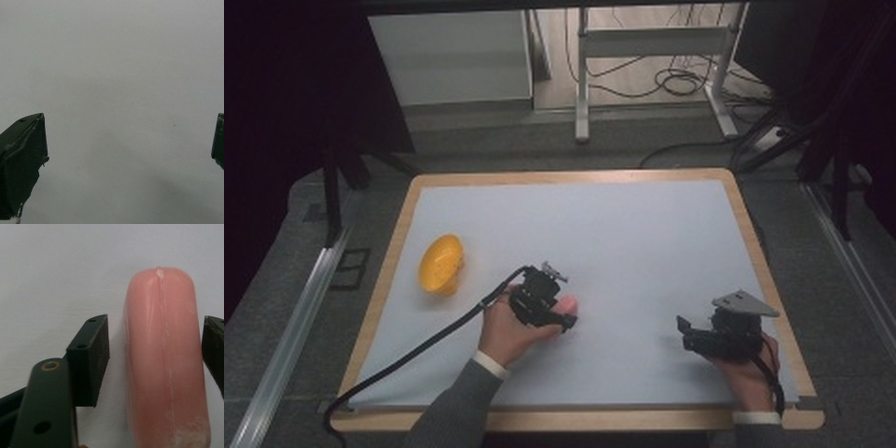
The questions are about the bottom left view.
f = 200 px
Give me the range from the camera to the sausage at x=164, y=359. No need to be exact. Use a full sentence.
=> From the lens, the sausage at x=164, y=359 is about 0.07 m away.
Roughly how far is the spot at pixel x=23, y=365 from the sausage at x=164, y=359 in the actual scene? No need to be exact. Use a full sentence.
=> The spot at pixel x=23, y=365 and the sausage at x=164, y=359 are 0.09 m apart.
Distance from the spot at pixel x=145, y=358 to the spot at pixel x=199, y=358? No need to be exact. Use a full sentence.
=> In the real scene, the spot at pixel x=199, y=358 and the spot at pixel x=145, y=358 are separated by 0.02 m, point to point.
The spot at pixel x=39, y=338 is it farther from camera than the spot at pixel x=199, y=358?
=> Yes.
Which object has the greater depth, the spot at pixel x=203, y=410 or the spot at pixel x=154, y=240? Use a full sentence.
=> Comparing how far the spot at pixel x=203, y=410 and the spot at pixel x=154, y=240 are from the camera, the farther is the spot at pixel x=154, y=240.
